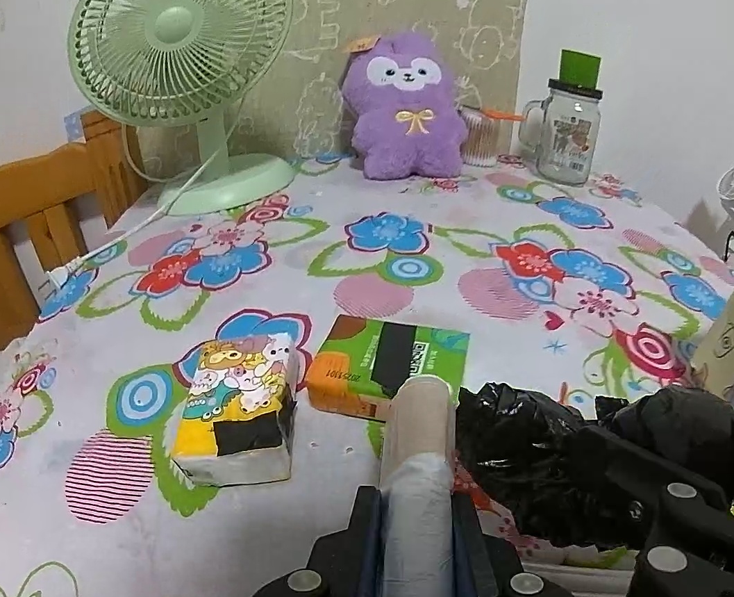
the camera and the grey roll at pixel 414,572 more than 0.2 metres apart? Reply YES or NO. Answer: NO
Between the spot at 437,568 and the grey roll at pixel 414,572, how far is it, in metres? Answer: approximately 0.006 metres
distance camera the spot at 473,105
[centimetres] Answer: approximately 59.9 centimetres
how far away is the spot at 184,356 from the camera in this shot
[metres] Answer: approximately 0.249 metres
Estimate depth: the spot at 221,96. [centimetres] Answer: approximately 37.9 centimetres
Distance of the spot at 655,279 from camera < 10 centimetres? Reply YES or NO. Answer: NO
